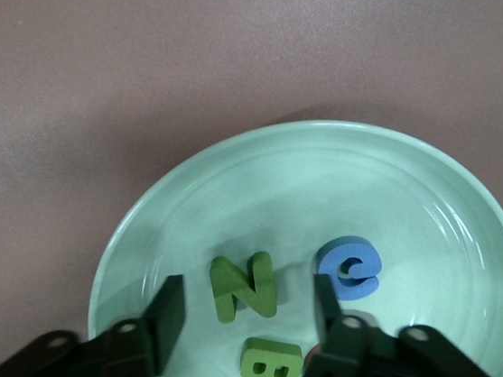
the mint green plate near x=284, y=188 distance to camera:
163 mm.
the green letter near x=231, y=285 target offset from the fingertips:
8 mm to the left, 1 mm up, 2 mm forward.
the mint green plate near x=284, y=188 L-R distance from jaws:
17 mm to the right.
Fingers up or down in cam image for the mint green plate near x=284, y=188:
Up.
